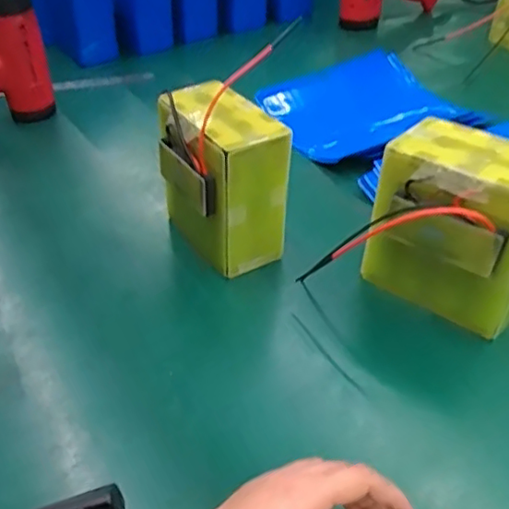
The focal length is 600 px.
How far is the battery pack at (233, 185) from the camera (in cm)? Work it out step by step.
Endpoints: (221, 83), (221, 275)
Physical size ≈ 20.0 cm
Size in pixels = 275 - 83 = 192 px
Depth = focal length · physical size / size in pixels = 600 · 20.0 / 192 = 62.5 cm
